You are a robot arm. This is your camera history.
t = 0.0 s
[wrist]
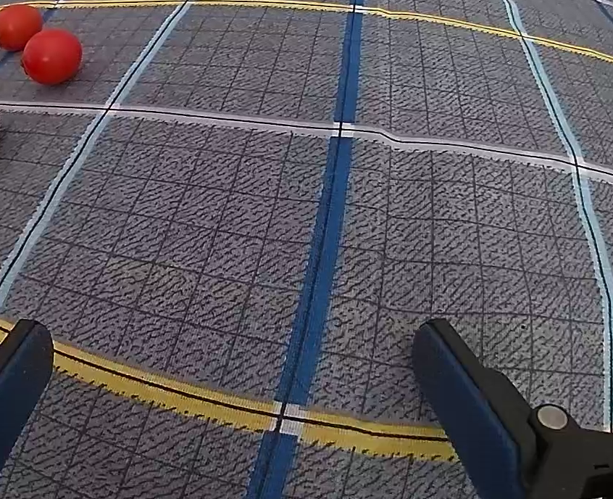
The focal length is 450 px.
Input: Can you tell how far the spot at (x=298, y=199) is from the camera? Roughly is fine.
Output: I'd estimate 15 centimetres.
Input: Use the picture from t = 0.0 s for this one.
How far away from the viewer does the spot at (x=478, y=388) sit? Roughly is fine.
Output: About 8 centimetres from the camera.
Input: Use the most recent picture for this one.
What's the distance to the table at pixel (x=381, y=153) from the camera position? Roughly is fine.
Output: Close to 16 centimetres.
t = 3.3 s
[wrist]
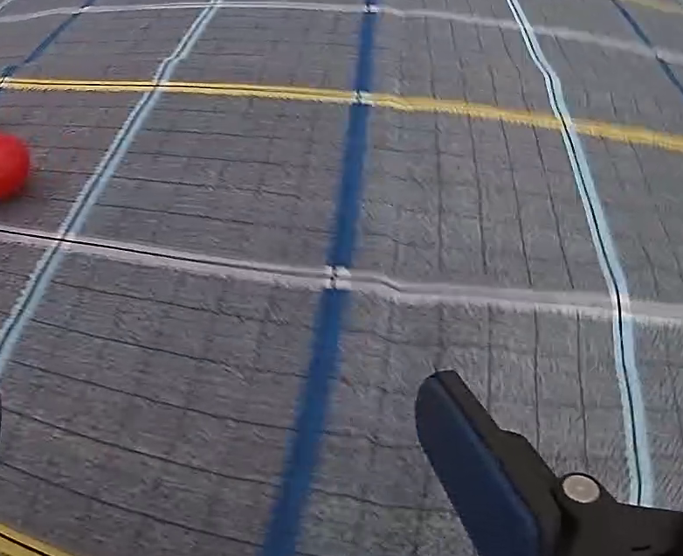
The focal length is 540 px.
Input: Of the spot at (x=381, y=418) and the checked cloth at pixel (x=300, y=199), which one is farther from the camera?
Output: Farther: the checked cloth at pixel (x=300, y=199)
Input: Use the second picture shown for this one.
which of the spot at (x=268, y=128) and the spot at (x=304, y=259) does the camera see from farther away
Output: The spot at (x=268, y=128) is further.
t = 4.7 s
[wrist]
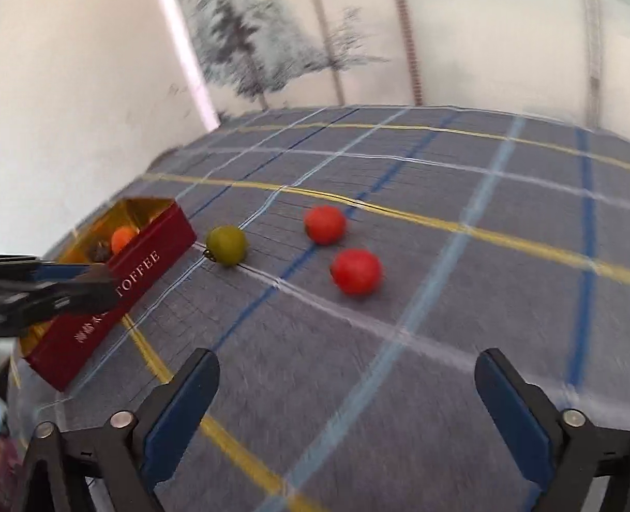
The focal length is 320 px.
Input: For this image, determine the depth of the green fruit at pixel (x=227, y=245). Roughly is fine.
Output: Its depth is about 27 centimetres.
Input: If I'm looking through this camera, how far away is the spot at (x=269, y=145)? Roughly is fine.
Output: Its depth is about 53 centimetres.
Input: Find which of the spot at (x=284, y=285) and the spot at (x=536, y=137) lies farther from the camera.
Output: I think the spot at (x=536, y=137).
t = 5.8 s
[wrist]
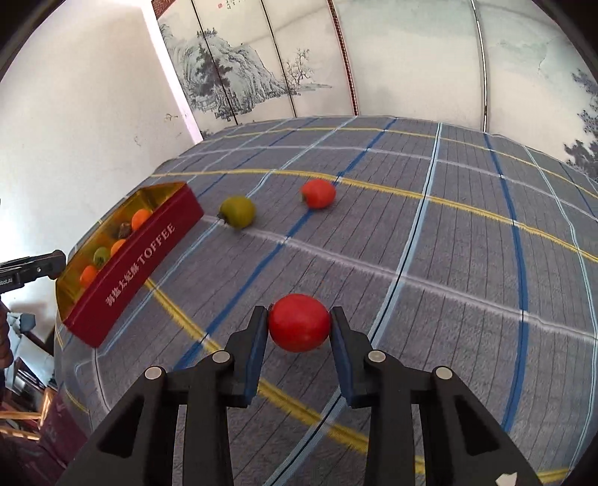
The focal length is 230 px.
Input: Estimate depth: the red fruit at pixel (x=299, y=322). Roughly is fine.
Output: Estimated at 11 centimetres.
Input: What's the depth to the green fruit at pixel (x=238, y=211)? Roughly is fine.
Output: Roughly 22 centimetres from the viewpoint.
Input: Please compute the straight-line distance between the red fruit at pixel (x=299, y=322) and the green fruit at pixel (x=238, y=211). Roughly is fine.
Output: I'd say 15 centimetres.
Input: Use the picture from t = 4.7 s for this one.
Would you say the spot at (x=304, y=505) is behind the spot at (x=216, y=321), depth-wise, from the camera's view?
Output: No
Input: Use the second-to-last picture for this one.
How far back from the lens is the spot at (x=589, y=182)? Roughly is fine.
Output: Looks like 23 centimetres.
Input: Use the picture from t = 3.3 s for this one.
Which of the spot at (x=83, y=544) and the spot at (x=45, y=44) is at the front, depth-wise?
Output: Going with the spot at (x=83, y=544).
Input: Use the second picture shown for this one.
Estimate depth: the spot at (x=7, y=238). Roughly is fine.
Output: The spot at (x=7, y=238) sits about 18 centimetres away.
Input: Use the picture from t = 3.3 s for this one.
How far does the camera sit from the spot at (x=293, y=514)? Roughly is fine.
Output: The spot at (x=293, y=514) sits about 13 centimetres away.
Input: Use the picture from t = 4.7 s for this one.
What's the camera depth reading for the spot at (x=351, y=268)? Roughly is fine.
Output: 20 centimetres from the camera.
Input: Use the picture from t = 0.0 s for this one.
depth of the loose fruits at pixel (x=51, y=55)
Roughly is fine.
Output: Somewhere near 18 centimetres.
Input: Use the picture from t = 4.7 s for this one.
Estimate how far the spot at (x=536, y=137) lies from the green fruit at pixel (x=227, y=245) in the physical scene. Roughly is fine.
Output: ~40 centimetres
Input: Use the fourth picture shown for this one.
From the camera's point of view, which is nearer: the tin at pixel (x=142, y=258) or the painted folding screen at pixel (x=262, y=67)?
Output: That's the tin.
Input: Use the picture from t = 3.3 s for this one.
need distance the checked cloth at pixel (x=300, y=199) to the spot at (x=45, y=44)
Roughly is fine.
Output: 23 centimetres
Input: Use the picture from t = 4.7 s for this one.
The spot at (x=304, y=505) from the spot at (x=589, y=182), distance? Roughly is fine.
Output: The distance is about 37 centimetres.
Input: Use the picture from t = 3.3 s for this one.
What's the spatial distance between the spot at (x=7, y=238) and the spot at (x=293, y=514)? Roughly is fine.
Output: About 15 centimetres.
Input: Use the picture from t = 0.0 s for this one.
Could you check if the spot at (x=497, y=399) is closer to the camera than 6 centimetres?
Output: No
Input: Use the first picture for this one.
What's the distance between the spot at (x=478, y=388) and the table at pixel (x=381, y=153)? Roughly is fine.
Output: Around 10 centimetres, point to point.
